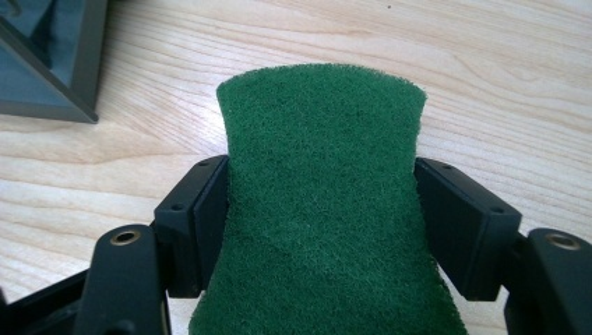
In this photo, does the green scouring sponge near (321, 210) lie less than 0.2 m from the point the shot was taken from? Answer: Yes
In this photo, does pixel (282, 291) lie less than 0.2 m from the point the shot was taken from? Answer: Yes
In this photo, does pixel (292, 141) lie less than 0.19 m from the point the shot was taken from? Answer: Yes
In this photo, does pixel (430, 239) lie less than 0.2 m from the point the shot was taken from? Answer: Yes
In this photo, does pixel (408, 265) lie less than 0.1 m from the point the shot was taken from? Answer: Yes
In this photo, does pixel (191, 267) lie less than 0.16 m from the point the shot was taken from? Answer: Yes
